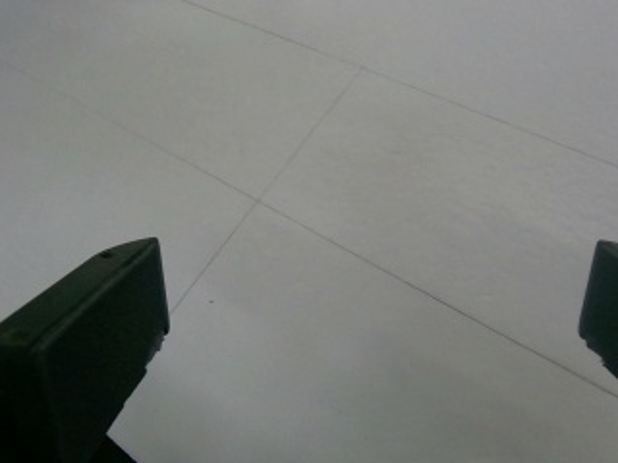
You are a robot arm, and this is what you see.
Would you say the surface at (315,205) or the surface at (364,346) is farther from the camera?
surface at (315,205)

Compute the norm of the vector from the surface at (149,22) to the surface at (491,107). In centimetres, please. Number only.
20.7

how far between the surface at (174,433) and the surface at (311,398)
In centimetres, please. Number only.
5.2

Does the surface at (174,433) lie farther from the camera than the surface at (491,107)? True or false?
false

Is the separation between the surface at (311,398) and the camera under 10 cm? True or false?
false

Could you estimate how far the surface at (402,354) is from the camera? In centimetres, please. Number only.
15.6

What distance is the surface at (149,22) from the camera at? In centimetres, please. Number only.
26.1

